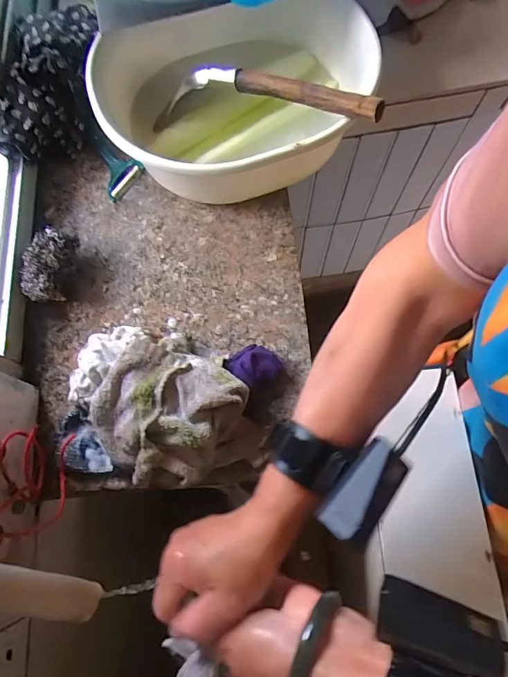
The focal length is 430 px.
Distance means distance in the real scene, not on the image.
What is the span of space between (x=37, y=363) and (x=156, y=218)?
0.228 m

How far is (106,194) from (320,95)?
0.963 feet

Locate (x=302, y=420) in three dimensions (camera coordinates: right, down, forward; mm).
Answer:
(36, 61, 316)

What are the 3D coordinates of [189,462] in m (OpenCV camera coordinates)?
(-0.063, 0.121, 0.418)

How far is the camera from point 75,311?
50.9cm

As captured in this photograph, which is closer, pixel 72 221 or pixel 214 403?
pixel 214 403

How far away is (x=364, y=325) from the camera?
288 millimetres

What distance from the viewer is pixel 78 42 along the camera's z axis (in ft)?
1.726

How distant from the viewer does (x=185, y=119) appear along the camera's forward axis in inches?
21.17

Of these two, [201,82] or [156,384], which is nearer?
[156,384]

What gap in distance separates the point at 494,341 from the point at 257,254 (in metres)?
0.358

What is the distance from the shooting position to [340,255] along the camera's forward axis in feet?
3.379

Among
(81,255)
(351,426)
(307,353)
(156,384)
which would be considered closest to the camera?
(351,426)

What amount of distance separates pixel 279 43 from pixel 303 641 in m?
0.682

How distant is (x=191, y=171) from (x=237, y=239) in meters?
0.119

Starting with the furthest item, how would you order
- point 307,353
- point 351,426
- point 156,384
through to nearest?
1. point 307,353
2. point 156,384
3. point 351,426

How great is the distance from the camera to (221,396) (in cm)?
41.1

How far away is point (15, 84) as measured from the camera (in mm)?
493

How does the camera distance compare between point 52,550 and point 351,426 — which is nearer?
point 351,426

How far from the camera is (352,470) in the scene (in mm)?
287

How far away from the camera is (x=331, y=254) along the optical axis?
1023 mm

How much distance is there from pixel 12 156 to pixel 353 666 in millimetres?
622

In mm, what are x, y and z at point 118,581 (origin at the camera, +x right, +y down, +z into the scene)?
(-166, 298, 526)
